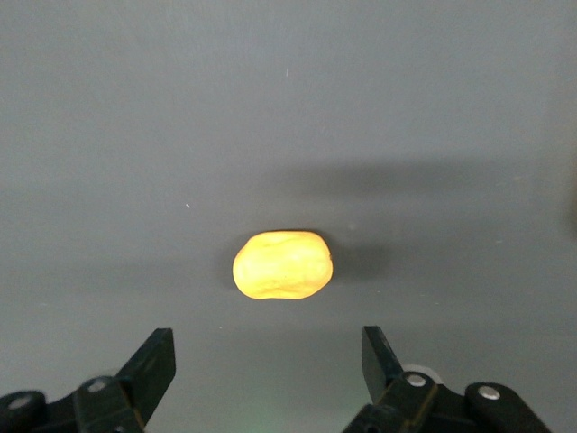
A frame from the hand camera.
[request] Give your best guess for how wide the potato located at (282, 264) is. A rough figure will do.
[reply] 6 centimetres
[request] how long is the potato located at (282, 264)
A rough figure will do.
[reply] 9 centimetres
[request] distance from the dark grey counter located at (288, 108) to the potato located at (282, 264)? A rough figure will do.
[reply] 14 centimetres
